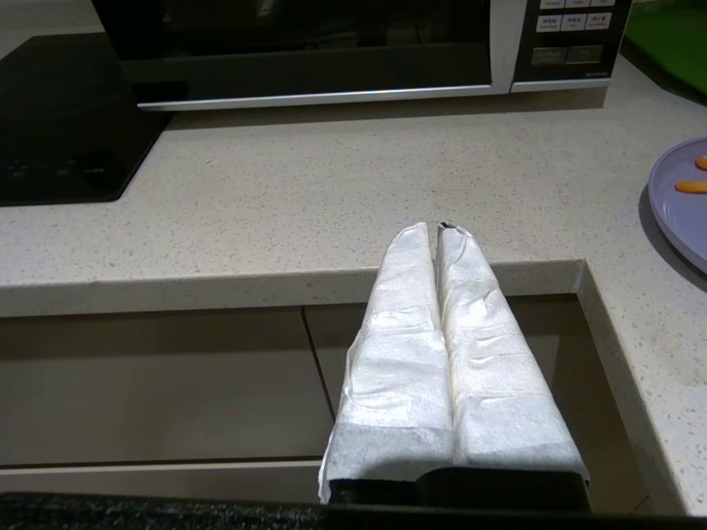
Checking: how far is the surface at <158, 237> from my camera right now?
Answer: 40.5cm, roughly.
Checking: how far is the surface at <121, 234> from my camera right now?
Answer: 41.3cm, roughly.
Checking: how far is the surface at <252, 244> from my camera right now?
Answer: 38.1cm, roughly.
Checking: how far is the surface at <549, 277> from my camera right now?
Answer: 33.1cm, roughly.
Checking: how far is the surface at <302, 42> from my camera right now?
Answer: 45.2cm, roughly.
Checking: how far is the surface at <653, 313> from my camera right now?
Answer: 27.8cm, roughly.
